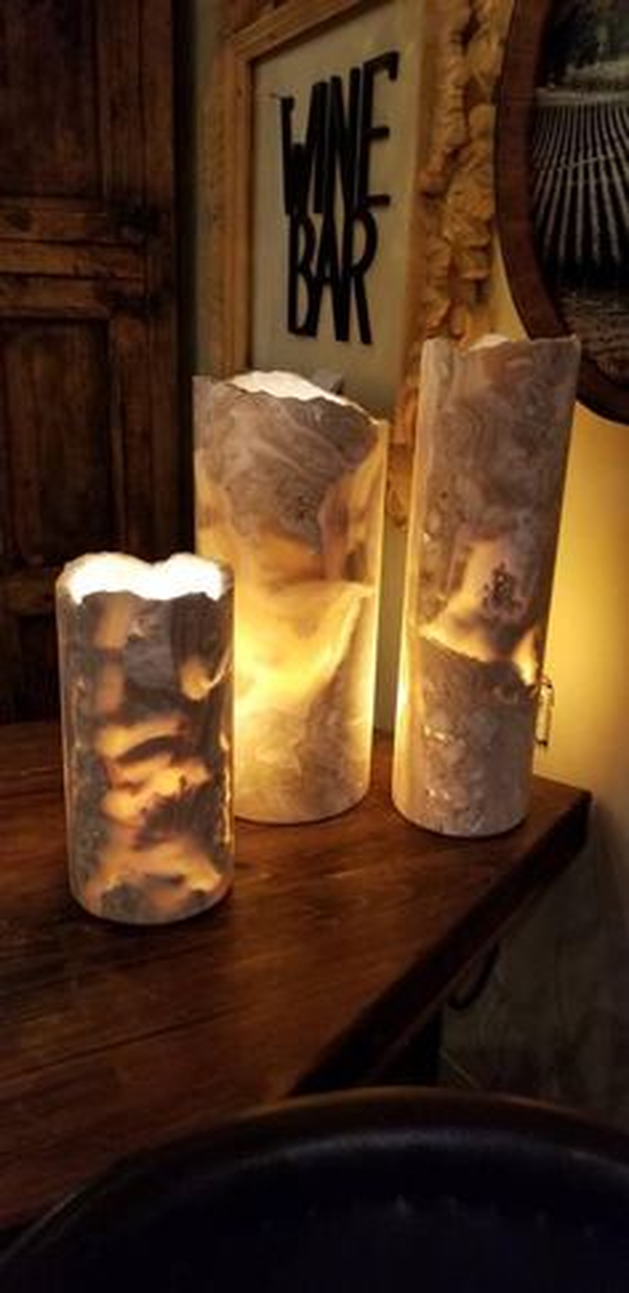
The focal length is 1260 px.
| viewer distance to the lit pillar candle @ x=478, y=579 | 29.7 in. |
| viewer distance to the spot at pixel x=185, y=657 | 26.1 in. |
| viewer distance to the wine bar sign @ x=334, y=198 | 39.9 in. |
